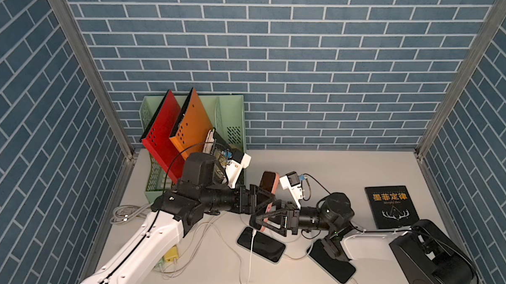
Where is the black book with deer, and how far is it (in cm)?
(390, 206), 105.5 cm
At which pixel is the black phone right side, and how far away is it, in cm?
(342, 270), 90.8 cm
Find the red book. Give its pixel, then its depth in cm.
(167, 123), 87.8 cm
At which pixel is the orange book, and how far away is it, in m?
(192, 125), 0.903 m
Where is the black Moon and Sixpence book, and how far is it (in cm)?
(222, 149), 99.9 cm
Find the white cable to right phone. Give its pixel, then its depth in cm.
(352, 278), 89.8 cm
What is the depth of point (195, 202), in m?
0.591
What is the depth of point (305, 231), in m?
0.778
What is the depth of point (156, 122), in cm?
88.5
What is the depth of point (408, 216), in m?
1.025
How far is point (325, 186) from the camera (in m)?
0.869
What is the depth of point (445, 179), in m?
1.137
